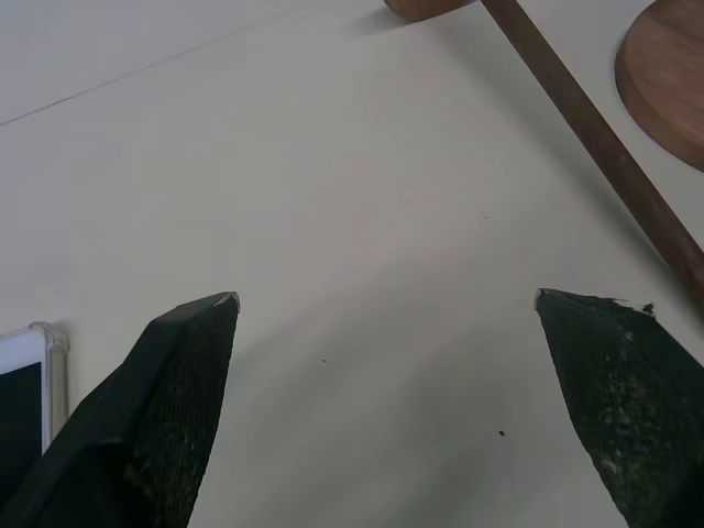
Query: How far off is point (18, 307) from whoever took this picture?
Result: 18 centimeters
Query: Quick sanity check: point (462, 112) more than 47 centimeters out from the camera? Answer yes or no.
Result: No
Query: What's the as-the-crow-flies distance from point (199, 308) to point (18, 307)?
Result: 15 centimeters
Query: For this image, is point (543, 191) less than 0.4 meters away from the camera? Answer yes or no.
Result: Yes
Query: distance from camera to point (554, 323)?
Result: 10 centimeters
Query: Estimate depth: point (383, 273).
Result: 18 centimeters
